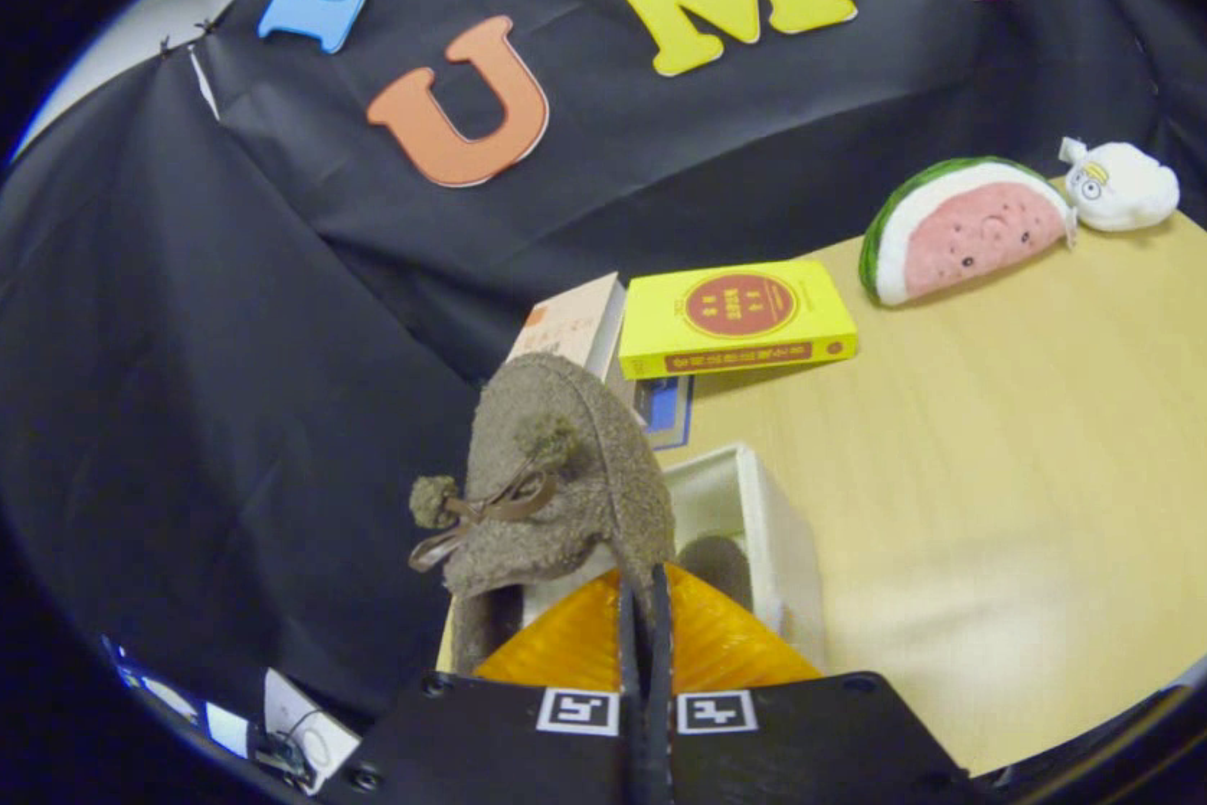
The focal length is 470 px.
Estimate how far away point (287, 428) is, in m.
0.64
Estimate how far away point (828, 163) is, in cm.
64.4
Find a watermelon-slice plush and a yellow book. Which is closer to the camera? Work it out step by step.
Watermelon-slice plush: at (974, 213), depth ≈ 40.4 cm
Yellow book: at (730, 317), depth ≈ 51.7 cm
Comparison: 40.4 < 51.7
Closer to the camera: watermelon-slice plush
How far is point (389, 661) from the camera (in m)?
0.66
